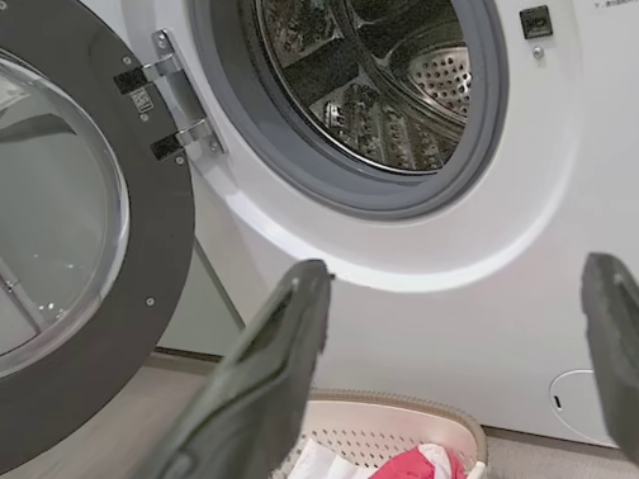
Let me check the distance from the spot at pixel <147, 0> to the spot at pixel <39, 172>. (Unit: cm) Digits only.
20.1
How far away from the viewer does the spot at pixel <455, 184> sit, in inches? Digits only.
22.0
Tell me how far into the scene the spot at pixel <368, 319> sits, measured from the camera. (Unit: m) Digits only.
0.729
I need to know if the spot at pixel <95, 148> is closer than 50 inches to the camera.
yes
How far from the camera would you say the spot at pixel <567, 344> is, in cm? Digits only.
57.4
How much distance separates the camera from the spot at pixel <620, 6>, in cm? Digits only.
36.4
